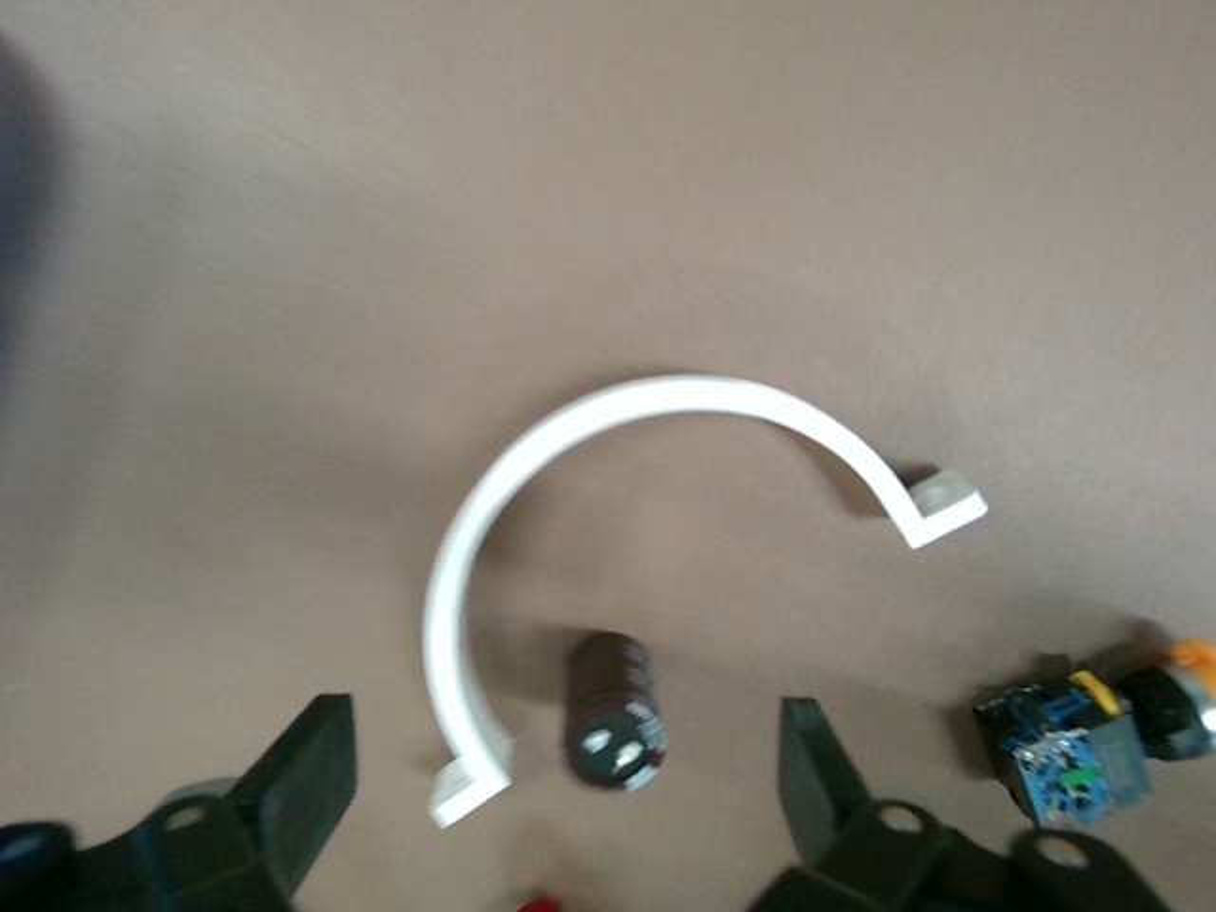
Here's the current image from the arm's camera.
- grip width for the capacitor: 3cm
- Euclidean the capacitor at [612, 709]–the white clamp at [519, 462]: 7cm
